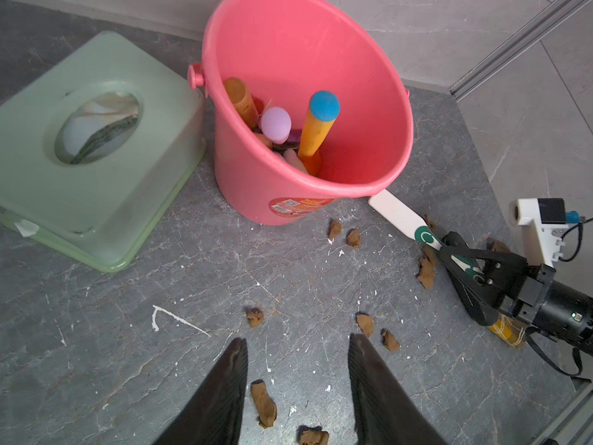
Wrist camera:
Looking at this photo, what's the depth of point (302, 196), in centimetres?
Roughly 22.2 cm.

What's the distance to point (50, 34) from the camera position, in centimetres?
I'd estimate 30.5 cm.

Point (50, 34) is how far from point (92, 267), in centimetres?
About 28.5 cm apart.

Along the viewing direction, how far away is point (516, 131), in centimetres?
Close to 62.7 cm.

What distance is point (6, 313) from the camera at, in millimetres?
Estimated at 229 mm.

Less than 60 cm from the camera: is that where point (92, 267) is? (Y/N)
Y

